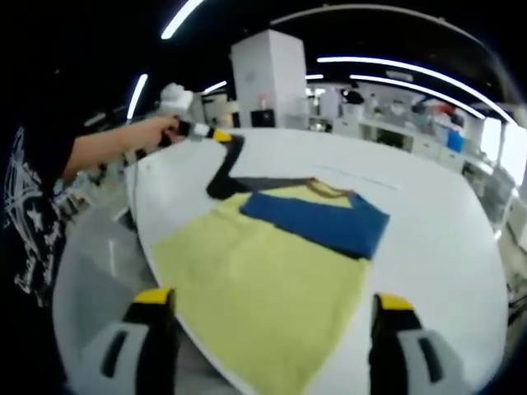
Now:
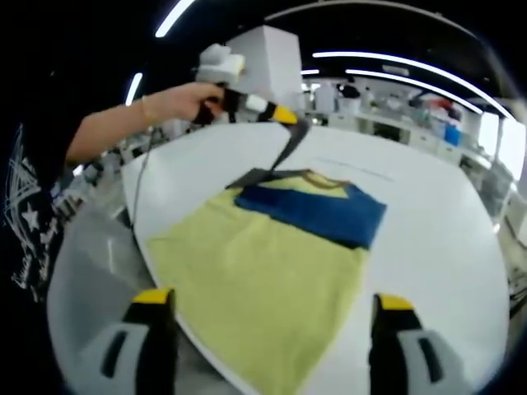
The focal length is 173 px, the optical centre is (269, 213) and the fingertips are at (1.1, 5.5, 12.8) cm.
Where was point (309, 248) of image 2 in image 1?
[312, 257]
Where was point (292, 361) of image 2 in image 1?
[294, 367]
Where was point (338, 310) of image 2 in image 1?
[339, 320]
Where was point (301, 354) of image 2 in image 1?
[303, 361]
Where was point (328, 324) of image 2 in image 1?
[329, 333]
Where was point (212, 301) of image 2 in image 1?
[215, 306]
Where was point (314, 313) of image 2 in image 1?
[316, 322]
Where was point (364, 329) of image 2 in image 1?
[365, 336]
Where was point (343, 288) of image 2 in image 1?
[345, 298]
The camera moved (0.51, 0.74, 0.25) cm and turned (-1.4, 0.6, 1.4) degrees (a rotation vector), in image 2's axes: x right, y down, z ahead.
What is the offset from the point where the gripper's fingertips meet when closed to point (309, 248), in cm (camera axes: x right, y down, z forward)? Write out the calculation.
Match in image 1: (312, 257)
Lens distortion: small
With the camera's turn undone = (312, 257) rotated by (1.4, -0.6, -1.4) degrees = (311, 251)
Disparity in y = 251 − 248 = 3 px, too small to triangulate
Depth by eye ≈ 26.0 cm
Right of the camera = (x − centre x) × depth ÷ focal length = (309 − 269) × 26.0 ÷ 173 = 6.0 cm
Down from the camera = (y − centre y) × depth ÷ focal length = (248 − 213) × 26.0 ÷ 173 = 5.3 cm
Offset = (right, down, depth) − fingertips = (6.0, 5.3, 26.0) − (1.1, 5.5, 12.8) = (4.9, -0.2, 13.2) cm
Between the fingers? no
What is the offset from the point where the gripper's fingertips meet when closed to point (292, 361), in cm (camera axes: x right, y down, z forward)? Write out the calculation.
Match in image 1: (294, 367)
Lens distortion: too large to triangulate
Depth by eye ≈ 13.3 cm
Right of the camera ≈ 2.4 cm
Down from the camera ≈ 15.6 cm
Offset = (right, down, depth) − fingertips = (2.4, 15.6, 13.3) − (1.1, 5.5, 12.8) = (1.3, 10.1, 0.5) cm
Between the fingers? no
